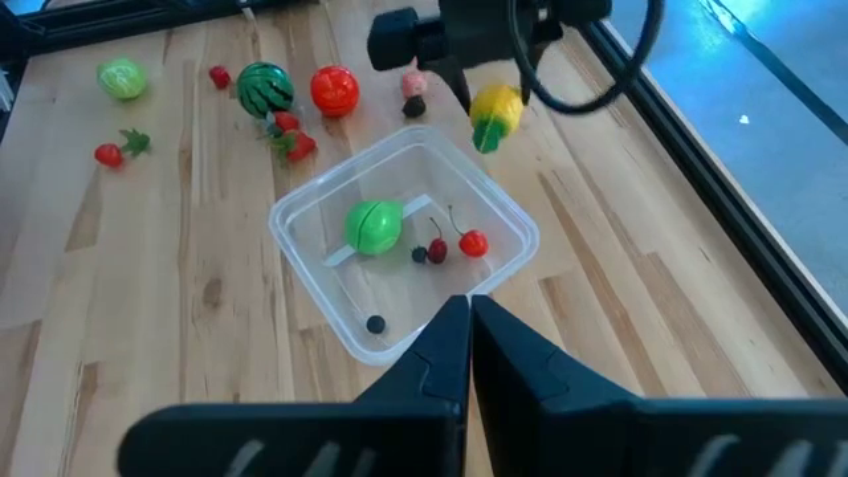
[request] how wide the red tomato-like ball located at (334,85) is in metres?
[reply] 0.053
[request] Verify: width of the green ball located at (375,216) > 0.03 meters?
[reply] Yes
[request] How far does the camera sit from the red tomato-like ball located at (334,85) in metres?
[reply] 0.472
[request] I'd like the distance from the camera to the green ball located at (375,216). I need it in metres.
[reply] 0.376
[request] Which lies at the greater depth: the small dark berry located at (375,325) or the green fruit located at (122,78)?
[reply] green fruit
